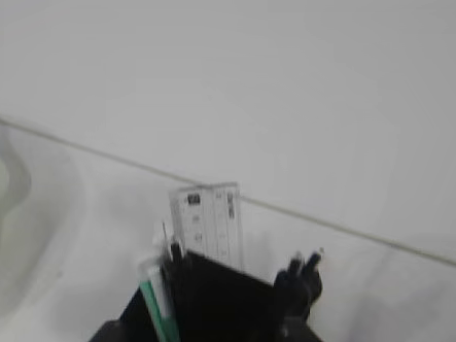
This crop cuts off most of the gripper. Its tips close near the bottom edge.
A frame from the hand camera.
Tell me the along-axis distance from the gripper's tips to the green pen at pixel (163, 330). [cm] 9.8 cm.
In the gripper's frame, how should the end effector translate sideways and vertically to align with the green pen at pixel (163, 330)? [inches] Left 0.6 in / down 2.7 in.
